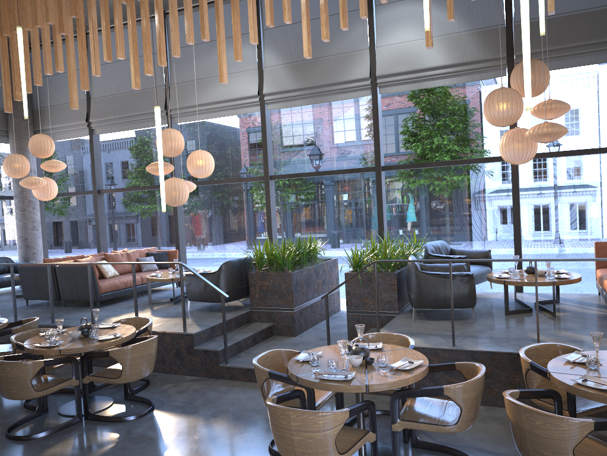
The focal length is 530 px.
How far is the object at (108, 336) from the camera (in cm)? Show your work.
Edges: (93, 340), (120, 334)
Actual span ≈ 28.3 cm
Span in the image = sqrt((120 - 93)^2 + (340 - 334)^2) = 28 px
Depth = focal length * actual span / span in the image = 530 * 28.3 / 28 = 535.7 cm
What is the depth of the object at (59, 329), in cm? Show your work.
Edges: (59, 318), (57, 341)
Actual span ≈ 23.4 cm
Span in the image = sqrt((59 - 57)^2 + (341 - 318)^2) = 23 px
Depth = focal length * actual span / span in the image = 530 * 23.4 / 23 = 539.2 cm
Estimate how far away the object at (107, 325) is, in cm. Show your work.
Edges: (93, 326), (119, 324)
Actual span ≈ 29.8 cm
Span in the image = sqrt((119 - 93)^2 + (326 - 324)^2) = 26 px
Depth = focal length * actual span / span in the image = 530 * 29.8 / 26 = 607.5 cm
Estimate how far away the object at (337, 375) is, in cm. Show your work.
Edges: (314, 375), (354, 376)
Actual span ≈ 29.0 cm
Span in the image = sqrt((354 - 314)^2 + (376 - 375)^2) = 40 px
Depth = focal length * actual span / span in the image = 530 * 29.0 / 40 = 384.2 cm
